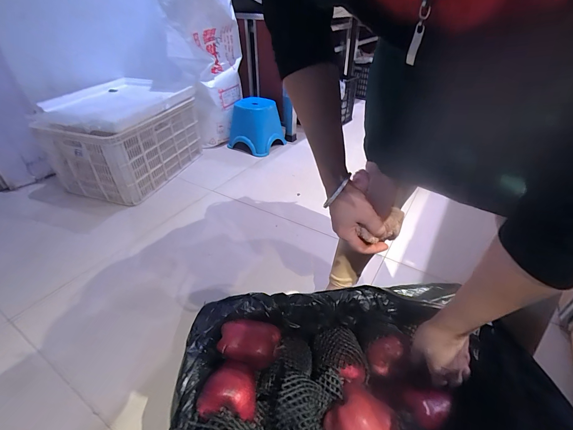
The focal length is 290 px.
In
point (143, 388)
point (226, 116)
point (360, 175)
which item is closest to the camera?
point (360, 175)

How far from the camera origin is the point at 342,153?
43.1 centimetres

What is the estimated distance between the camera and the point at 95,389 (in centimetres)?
61.5

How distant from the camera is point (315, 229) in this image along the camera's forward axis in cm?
110.3

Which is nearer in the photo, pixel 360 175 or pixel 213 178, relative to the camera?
pixel 360 175

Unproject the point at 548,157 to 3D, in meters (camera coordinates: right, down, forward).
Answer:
(0.271, -0.060, 0.303)

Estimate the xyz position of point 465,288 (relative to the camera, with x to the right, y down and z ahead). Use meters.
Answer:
(0.227, 0.093, 0.371)

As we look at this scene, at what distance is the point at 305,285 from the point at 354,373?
42.8 centimetres

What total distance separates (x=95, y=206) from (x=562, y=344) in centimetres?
154.3

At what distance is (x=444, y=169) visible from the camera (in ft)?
1.498

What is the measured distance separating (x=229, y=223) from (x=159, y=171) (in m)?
0.447

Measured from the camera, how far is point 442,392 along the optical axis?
0.455 meters

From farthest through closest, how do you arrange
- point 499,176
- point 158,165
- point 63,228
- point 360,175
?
point 158,165
point 63,228
point 360,175
point 499,176

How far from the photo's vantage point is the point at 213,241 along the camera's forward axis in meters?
1.041

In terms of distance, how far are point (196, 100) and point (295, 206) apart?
767 mm

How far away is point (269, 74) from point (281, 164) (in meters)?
0.482

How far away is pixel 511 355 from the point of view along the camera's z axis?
428 millimetres

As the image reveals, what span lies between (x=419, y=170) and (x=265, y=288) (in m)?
0.593

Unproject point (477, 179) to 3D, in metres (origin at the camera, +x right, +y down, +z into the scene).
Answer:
(0.266, -0.049, 0.408)

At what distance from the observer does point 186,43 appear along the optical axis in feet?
4.473

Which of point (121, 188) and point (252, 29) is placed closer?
point (121, 188)

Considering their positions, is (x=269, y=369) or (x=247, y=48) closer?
(x=269, y=369)

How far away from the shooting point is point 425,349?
43.3cm
